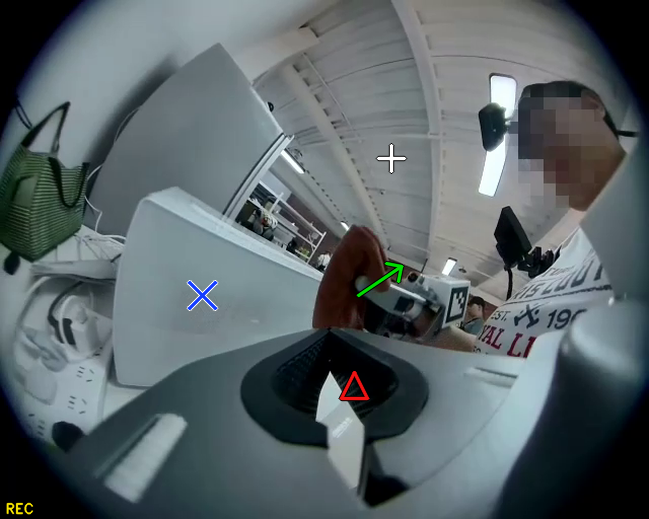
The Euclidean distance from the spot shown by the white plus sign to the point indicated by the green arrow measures 303.0 centimetres.
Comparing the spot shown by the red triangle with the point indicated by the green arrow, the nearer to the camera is the spot shown by the red triangle.
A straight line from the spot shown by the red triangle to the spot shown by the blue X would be 16.7 centimetres long.
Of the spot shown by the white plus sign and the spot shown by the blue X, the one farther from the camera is the spot shown by the white plus sign.
